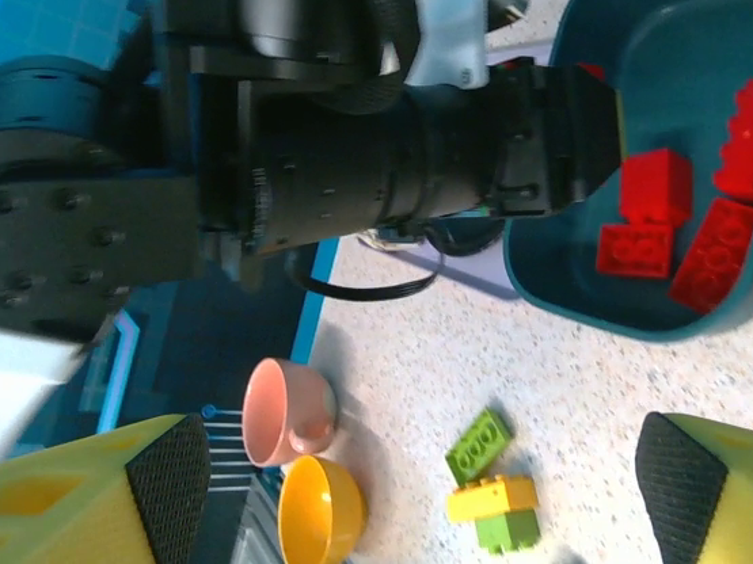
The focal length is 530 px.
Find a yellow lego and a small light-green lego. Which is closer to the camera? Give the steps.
Yellow lego: pixel (486, 499), depth ≈ 37.8 cm
Small light-green lego: pixel (486, 438), depth ≈ 41.9 cm
Compare the depths: 37.8 < 41.9
Answer: yellow lego
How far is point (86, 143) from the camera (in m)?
0.131
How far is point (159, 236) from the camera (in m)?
0.146
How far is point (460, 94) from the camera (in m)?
0.217
